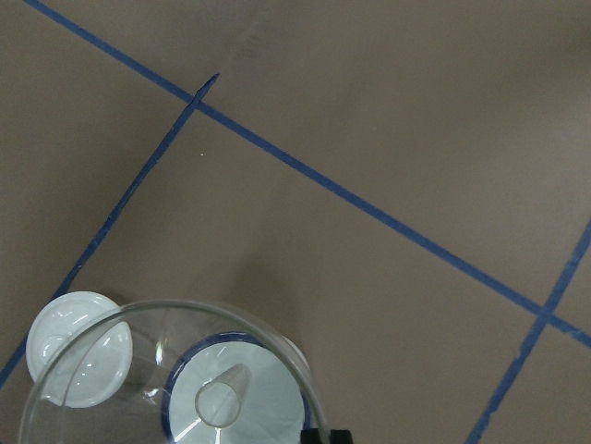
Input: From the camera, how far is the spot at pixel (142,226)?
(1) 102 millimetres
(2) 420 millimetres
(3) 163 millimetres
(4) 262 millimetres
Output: 2
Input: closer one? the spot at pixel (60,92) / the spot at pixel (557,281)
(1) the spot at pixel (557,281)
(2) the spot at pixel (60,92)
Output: 1
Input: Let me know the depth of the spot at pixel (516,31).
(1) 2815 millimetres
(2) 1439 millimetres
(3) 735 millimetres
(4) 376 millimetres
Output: 4
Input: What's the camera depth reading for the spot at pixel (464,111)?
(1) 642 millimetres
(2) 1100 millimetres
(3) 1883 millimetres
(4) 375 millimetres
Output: 4
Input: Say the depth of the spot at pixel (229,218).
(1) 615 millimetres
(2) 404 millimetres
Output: 2
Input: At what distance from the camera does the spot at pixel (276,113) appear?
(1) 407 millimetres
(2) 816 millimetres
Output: 1
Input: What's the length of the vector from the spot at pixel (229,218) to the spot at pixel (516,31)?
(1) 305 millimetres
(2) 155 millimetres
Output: 1
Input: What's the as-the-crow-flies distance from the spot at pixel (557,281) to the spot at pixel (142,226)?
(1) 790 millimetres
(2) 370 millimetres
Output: 2
